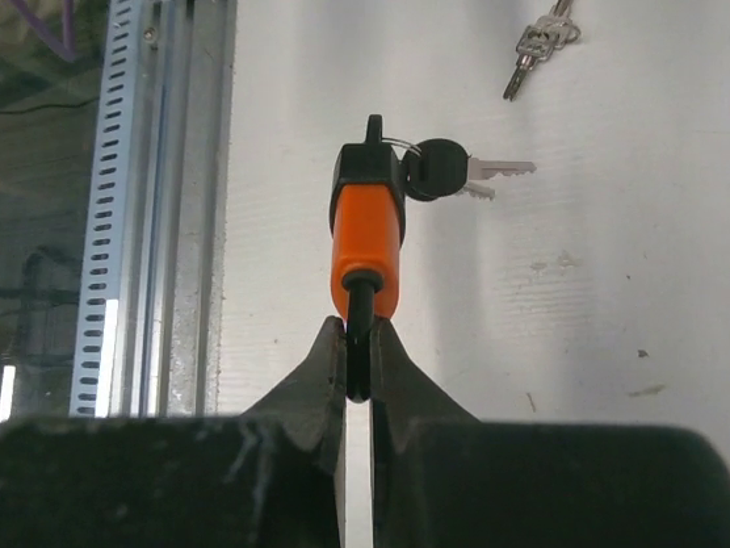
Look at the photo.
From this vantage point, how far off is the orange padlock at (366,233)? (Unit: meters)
0.139 m or so.
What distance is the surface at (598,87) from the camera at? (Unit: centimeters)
The surface at (598,87) sits about 25.2 cm away.
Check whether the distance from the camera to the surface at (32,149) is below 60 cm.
yes
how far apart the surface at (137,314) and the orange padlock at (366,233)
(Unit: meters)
Around 0.262 m.
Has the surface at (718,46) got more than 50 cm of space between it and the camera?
no
